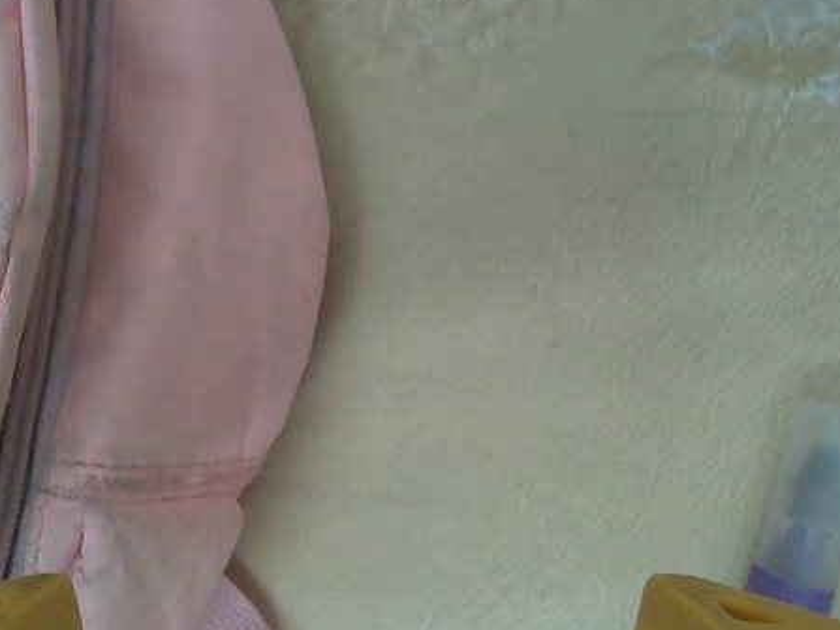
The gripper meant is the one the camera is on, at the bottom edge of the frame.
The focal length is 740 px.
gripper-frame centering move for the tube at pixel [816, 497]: right: 3.7 inches; down: 1.0 inches
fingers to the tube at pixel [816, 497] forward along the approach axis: 2.1 inches
